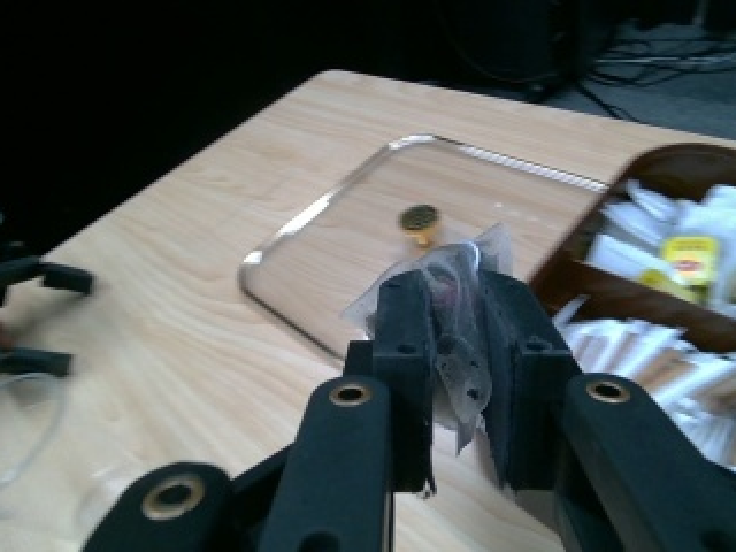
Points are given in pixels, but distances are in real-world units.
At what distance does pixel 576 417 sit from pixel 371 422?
0.027 meters

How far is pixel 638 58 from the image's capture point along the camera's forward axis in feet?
5.708

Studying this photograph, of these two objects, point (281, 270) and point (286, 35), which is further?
point (286, 35)

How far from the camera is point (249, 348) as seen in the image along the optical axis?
380 mm

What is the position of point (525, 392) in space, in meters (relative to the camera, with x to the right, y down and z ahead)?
(0.024, 0.018, 0.074)

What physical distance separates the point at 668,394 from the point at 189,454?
0.282 meters

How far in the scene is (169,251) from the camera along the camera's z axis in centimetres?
49.7

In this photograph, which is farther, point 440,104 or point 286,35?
point 286,35

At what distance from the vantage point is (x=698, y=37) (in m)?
1.747

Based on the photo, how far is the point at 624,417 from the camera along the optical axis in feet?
0.199

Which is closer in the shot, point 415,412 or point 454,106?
point 415,412

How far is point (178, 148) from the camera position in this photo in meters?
1.103

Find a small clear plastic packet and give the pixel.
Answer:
(454, 330)

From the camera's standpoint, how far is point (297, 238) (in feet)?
1.503

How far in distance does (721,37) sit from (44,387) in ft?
7.309

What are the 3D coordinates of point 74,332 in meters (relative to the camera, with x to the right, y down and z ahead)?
(-0.251, 0.048, 0.450)

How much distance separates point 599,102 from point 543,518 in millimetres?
1677

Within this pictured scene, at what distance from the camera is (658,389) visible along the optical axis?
0.750 feet
